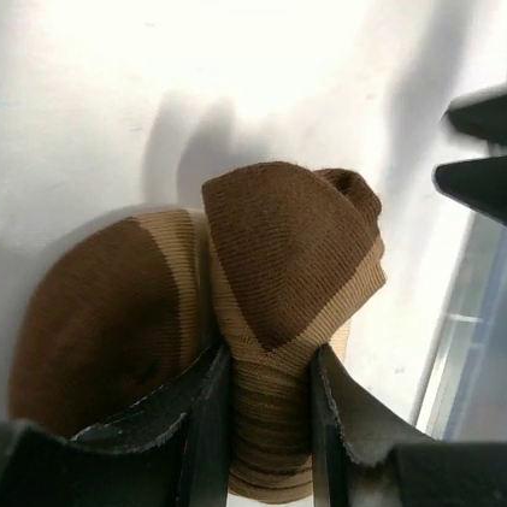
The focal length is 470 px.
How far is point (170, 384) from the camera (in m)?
0.101
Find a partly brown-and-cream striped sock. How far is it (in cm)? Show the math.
Location: (118, 319)
Edges: (10, 385), (208, 257)
Size in pixels = √((208 − 10)² + (385 − 257)²) = 236 px
True size ≈ 5.2 cm
Depth = focal length × true size ÷ size in pixels = 470 × 5.2 ÷ 236 = 10.4 cm
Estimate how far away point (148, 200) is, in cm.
12.6
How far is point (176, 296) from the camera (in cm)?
11.3
